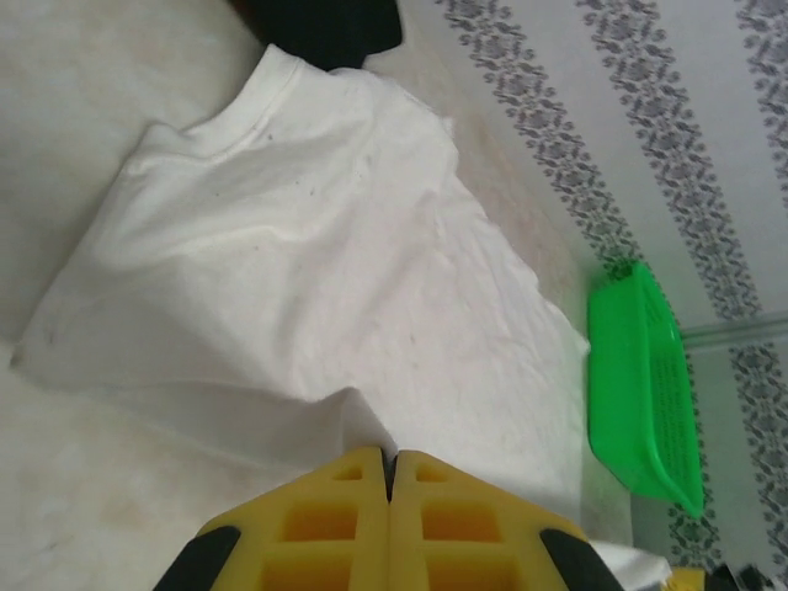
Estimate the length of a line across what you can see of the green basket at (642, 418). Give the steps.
Actual size ≈ 34.1 cm
Edges: (621, 279), (651, 496)
Size in the image = √((651 - 621)² + (496 - 279)²) = 219 px
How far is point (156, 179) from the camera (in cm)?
27.8
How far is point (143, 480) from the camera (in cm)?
24.8
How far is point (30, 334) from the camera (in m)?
0.224
